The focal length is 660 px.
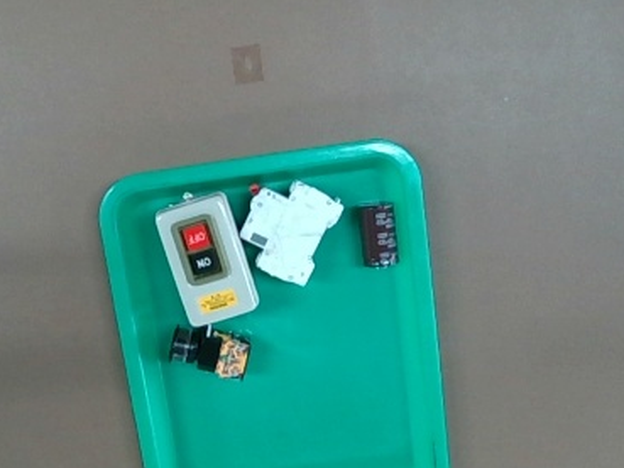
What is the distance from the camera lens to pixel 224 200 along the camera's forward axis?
0.508 metres

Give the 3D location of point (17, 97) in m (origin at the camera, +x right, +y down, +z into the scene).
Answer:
(-0.245, -0.115, 0.527)

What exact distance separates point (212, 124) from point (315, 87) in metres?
0.090

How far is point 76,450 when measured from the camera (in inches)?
22.45

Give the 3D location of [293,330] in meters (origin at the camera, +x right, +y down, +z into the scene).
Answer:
(-0.017, 0.084, 0.572)

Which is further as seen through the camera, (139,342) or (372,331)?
(372,331)

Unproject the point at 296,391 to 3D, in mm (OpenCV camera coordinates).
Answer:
(-14, 140, 579)

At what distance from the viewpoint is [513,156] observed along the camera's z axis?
57.3cm

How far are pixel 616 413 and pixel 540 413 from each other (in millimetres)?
69

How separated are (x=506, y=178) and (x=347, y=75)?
160 millimetres

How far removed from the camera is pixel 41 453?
22.35 inches

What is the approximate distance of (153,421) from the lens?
54.5 cm

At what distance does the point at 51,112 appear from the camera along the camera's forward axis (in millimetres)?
531

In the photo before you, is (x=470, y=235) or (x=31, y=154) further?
(x=470, y=235)

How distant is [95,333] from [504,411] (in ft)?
1.223

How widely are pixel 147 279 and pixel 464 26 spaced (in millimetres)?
333

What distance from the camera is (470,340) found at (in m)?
0.591

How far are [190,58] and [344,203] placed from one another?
0.175 meters

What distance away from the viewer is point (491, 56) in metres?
0.561

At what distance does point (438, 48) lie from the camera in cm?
55.6
